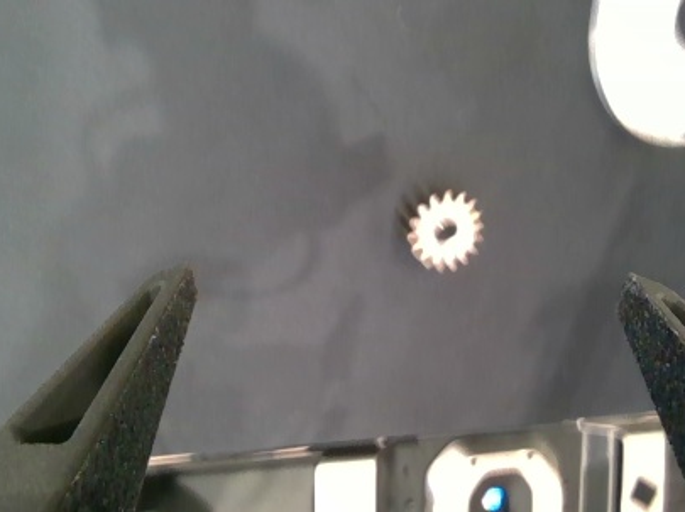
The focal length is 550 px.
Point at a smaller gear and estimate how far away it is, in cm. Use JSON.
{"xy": [447, 218], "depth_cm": 30.0}
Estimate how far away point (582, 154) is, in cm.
32.2
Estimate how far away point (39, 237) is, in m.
0.269
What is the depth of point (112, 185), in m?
0.266
